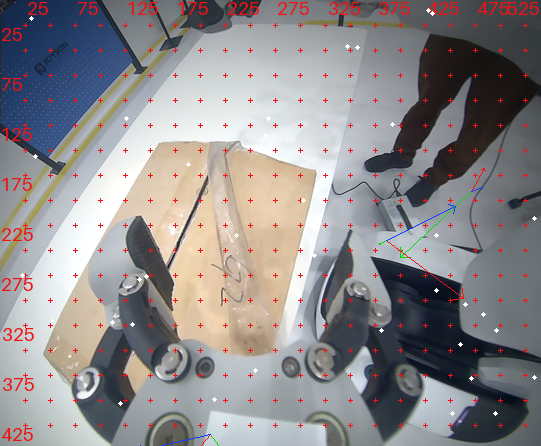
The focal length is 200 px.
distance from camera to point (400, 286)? 74.5 cm
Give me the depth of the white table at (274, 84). 57.3 cm
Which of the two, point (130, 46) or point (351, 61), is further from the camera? point (130, 46)
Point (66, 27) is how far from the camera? 152.2 cm
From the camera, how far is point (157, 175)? 27.5 cm
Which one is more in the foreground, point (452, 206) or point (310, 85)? point (310, 85)
